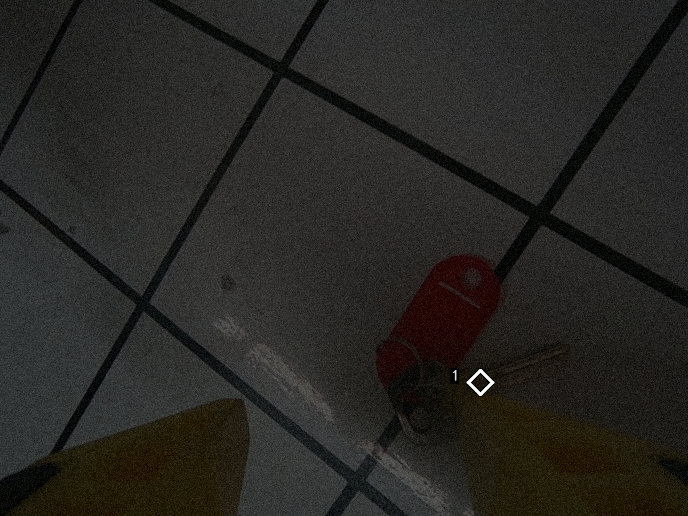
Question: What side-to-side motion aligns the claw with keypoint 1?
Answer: 1.5 inches right.

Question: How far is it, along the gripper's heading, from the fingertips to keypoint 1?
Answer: 1.1 inches.

